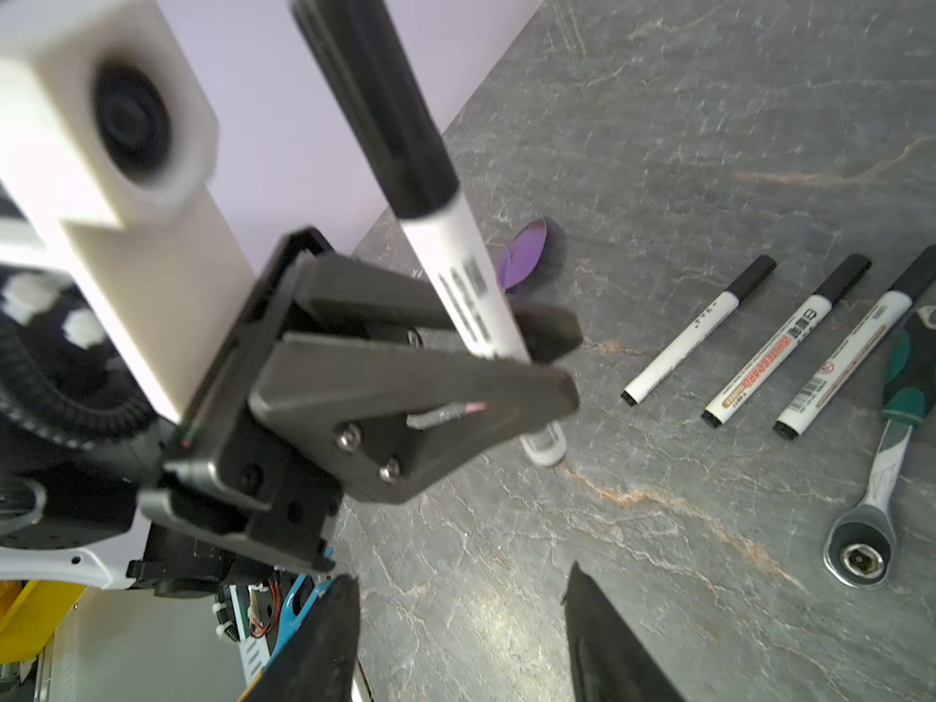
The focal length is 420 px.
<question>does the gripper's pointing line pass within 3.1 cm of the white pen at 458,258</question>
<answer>no</answer>
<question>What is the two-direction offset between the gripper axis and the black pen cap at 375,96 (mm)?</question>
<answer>Aligning the claw with the black pen cap at 375,96 in the tool frame takes 13 mm left and 93 mm up.</answer>
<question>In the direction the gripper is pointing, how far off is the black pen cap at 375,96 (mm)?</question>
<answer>Still 10 mm.</answer>
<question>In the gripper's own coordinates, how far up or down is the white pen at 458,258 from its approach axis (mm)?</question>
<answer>The up/down move of the end effector in its own frame that lines it up with the white pen at 458,258 is 69 mm up.</answer>
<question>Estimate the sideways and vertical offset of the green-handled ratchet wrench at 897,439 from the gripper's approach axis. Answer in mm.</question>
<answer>It's 239 mm right and 49 mm down in the gripper's frame.</answer>
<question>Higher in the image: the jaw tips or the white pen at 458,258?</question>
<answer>In the image, the white pen at 458,258 appears higher than the jaw tips.</answer>
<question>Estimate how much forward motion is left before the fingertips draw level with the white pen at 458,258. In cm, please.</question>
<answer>About 1.8 cm along the axis.</answer>
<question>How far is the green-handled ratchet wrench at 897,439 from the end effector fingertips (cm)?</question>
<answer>About 27.5 cm straight-line.</answer>
